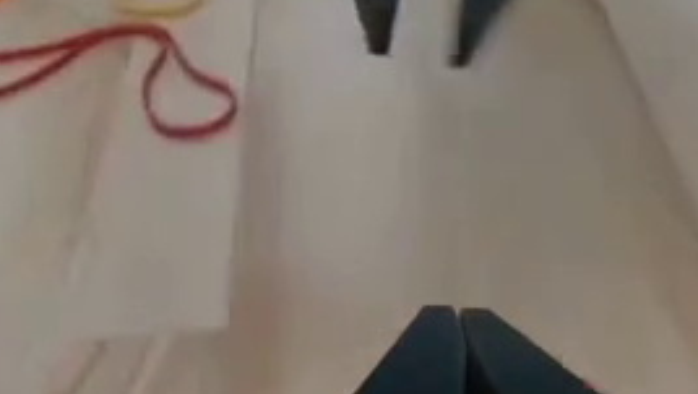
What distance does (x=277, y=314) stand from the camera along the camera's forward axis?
23.0 cm

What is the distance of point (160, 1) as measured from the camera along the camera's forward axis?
353 mm

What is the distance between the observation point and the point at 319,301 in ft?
0.762

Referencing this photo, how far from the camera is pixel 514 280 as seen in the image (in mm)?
233

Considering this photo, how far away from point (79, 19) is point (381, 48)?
22.0cm

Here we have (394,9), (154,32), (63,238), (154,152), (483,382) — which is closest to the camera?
(483,382)

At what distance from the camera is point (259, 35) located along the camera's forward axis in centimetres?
33.1

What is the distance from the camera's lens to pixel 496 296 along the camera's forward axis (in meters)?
0.230

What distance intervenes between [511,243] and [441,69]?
89mm

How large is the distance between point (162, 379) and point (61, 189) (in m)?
0.086

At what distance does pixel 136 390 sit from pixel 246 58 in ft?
0.477

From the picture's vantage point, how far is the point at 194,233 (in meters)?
0.255

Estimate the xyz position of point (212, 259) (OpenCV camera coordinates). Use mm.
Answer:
(-39, 18, 246)

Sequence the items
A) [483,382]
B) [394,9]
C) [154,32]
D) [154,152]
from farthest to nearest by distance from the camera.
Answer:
[154,32]
[154,152]
[394,9]
[483,382]

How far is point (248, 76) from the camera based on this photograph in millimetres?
311

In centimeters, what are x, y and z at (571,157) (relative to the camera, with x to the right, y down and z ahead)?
(7.2, -1.3, 26.8)

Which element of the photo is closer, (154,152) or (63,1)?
(154,152)

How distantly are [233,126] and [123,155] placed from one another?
0.122ft

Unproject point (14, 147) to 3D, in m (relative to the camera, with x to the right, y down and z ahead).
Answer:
(-0.113, -0.017, 0.289)

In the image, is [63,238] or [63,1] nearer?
[63,238]

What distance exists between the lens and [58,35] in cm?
33.9

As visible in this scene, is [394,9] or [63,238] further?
[63,238]

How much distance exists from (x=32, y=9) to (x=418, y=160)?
18.7 cm
